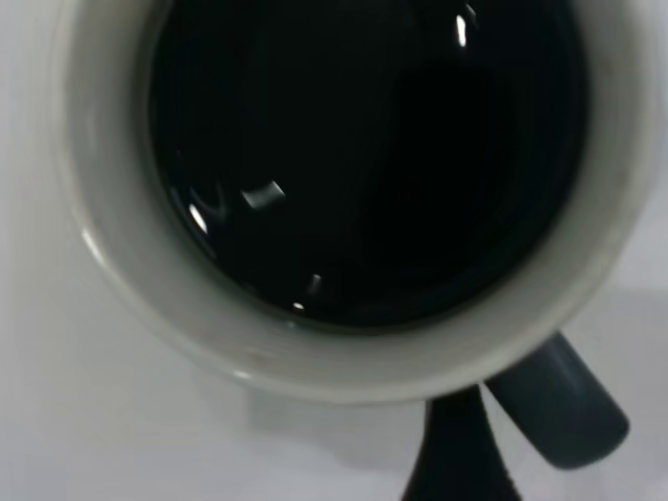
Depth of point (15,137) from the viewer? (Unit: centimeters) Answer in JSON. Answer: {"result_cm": 20.4}
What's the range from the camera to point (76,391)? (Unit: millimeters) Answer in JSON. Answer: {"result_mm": 220}
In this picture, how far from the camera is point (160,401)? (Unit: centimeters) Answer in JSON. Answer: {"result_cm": 21.8}
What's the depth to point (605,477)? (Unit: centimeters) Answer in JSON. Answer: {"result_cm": 20.6}
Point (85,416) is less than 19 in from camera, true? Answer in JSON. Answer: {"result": true}
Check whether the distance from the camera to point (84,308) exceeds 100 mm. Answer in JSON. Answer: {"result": true}
